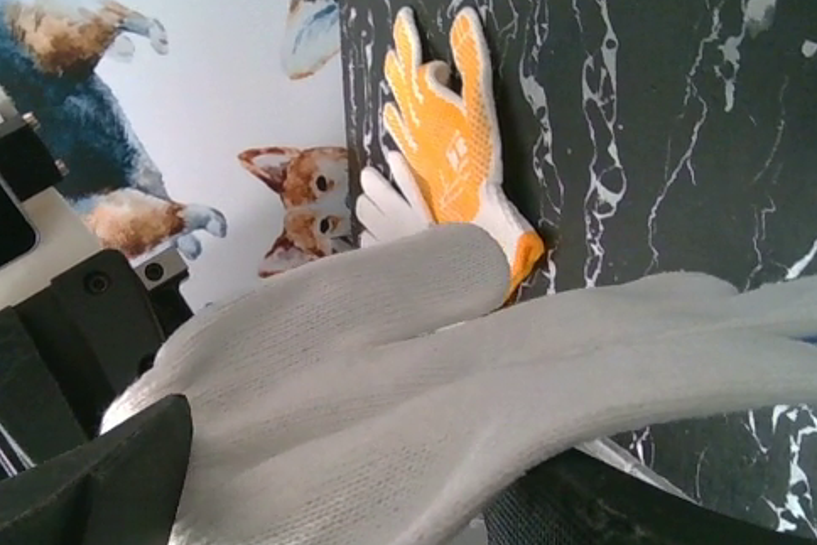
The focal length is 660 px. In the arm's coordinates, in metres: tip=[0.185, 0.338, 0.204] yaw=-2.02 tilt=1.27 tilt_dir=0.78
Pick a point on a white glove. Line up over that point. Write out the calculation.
White glove: pixel (362, 426)
Where the gripper would land: right of the image
Offset right in the image ≈ 0.018 m (measured parallel to the ground, though from here the point appears left of the landing spot)
Offset up in the image ≈ 0.010 m
Image right, in the arm's axes = (cos(yaw), sin(yaw)) = (cos(-2.02), sin(-2.02)) = (-0.434, -0.901)
Image up, in the arm's axes = (-sin(yaw), cos(yaw)) = (0.901, -0.434)
Move = offset right × image right + offset up × image up = 0.018 × (-0.434, -0.901) + 0.010 × (0.901, -0.434) = (0.001, -0.021) m
Target = tip + move = (0.185, 0.338) + (0.001, -0.021) = (0.186, 0.317) m
Length of the move = √(0.001² + (-0.021)²) = 0.021 m
Lined up already (within 0.02 m)? 0.021 ≥ 0.02, so no
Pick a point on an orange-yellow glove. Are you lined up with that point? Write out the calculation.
Orange-yellow glove: pixel (444, 130)
Where the gripper would land: right of the image
Offset right in the image ≈ -0.294 m
Offset up in the image ≈ -0.025 m
Image right, in the arm's axes = (cos(yaw), sin(yaw)) = (cos(-2.02), sin(-2.02)) = (-0.434, -0.901)
Image up, in the arm's axes = (-sin(yaw), cos(yaw)) = (0.901, -0.434)
Move = offset right × image right + offset up × image up = -0.294 × (-0.434, -0.901) + (-0.025) × (0.901, -0.434) = (0.105, 0.276) m
Target = tip + move = (0.185, 0.338) + (0.105, 0.276) = (0.290, 0.614) m
Length of the move = √(0.105² + 0.276²) = 0.295 m
Lined up (within 0.02 m)? 0.295 ≥ 0.02, so no
